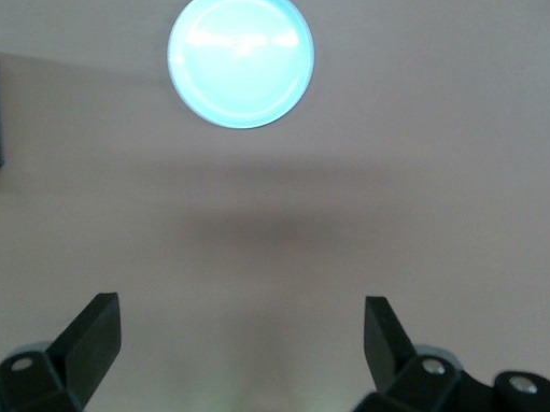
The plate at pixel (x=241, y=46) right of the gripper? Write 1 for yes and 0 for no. 0
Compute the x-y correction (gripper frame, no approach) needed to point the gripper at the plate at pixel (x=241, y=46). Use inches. 1.1 left / 6.2 up
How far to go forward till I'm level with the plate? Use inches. 16.2
